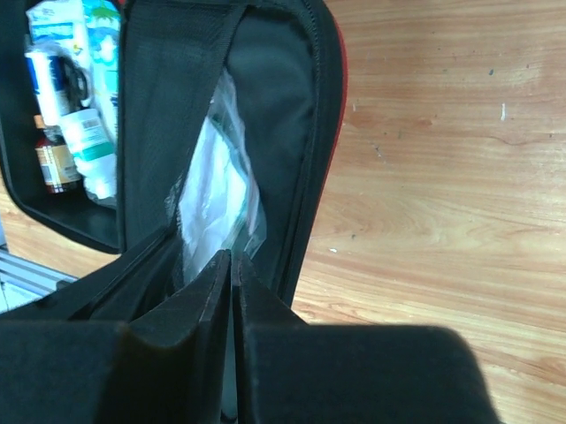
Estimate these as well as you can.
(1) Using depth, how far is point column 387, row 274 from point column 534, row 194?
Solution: Estimated: 12.9 cm.
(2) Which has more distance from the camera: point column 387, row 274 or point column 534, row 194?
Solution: I'd go with point column 387, row 274.
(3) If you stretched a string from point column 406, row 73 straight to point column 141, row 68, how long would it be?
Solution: I'd say 19.7 cm.
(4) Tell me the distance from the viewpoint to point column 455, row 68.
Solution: Point column 455, row 68 sits about 28.5 cm away.
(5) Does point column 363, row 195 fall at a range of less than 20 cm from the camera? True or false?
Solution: false
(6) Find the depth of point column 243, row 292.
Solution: Roughly 9.8 cm from the viewpoint.
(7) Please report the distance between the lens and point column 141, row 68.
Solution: Close to 25.3 cm.
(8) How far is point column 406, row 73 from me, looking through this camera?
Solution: It's roughly 29.9 cm from the lens.
